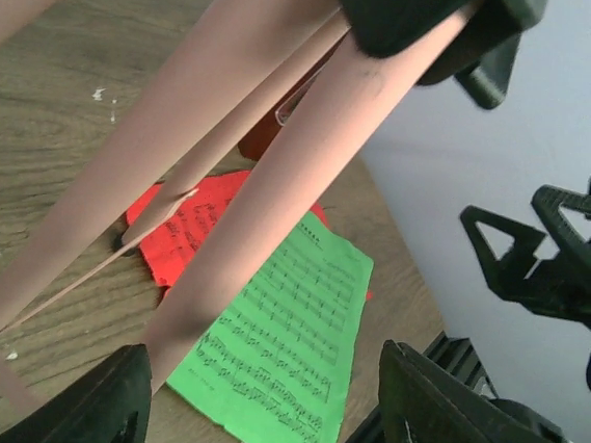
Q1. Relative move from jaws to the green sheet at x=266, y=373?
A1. You'd move 0.3 centimeters to the right, 22.3 centimeters down and 21.6 centimeters forward.

